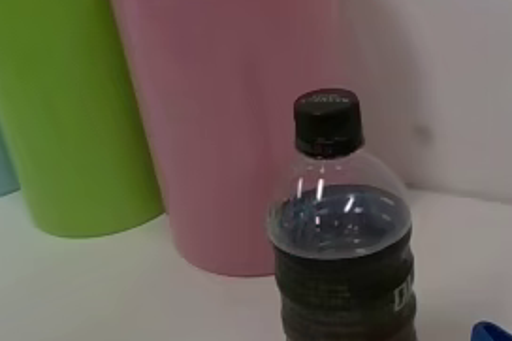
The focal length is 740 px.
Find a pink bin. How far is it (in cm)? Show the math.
Location: (234, 93)
Edges: (145, 127), (348, 71)
Apparent size = sqrt((348 - 145)^2 + (127 - 71)^2) = 211 px
Real size: about 14.8 cm
Depth = focal length * real size / apparent size = 740 * 14.8 / 211 = 51.9 cm
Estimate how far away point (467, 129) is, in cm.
56.0
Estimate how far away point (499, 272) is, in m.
0.490
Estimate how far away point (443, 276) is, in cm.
49.7
